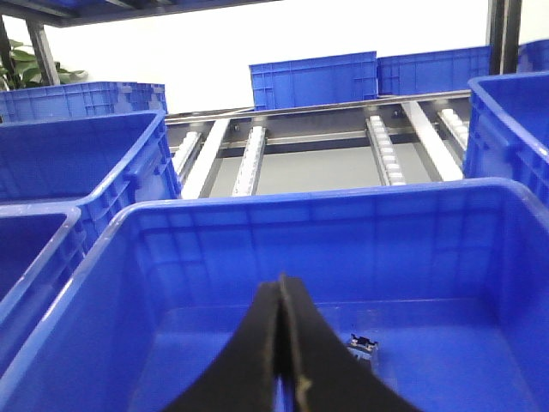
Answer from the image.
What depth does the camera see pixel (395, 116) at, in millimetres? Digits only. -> 1052
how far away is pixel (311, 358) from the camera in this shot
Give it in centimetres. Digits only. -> 7.6
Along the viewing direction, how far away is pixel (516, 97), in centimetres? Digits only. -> 69.0
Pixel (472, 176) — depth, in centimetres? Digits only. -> 71.4
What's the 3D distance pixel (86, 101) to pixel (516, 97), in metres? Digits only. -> 1.350
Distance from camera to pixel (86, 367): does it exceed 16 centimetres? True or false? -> True.
